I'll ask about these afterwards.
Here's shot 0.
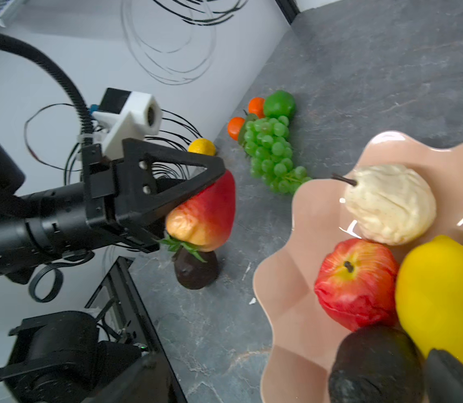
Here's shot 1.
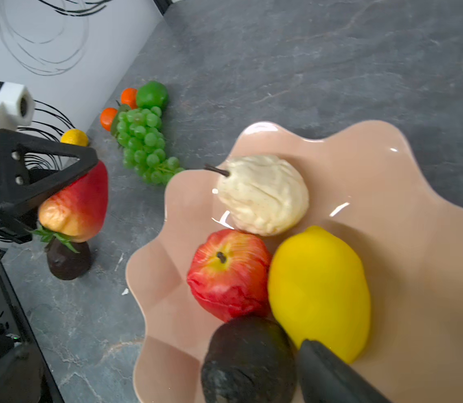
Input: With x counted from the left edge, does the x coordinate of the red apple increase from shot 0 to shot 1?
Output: no
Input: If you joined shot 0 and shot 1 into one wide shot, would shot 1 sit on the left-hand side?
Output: no
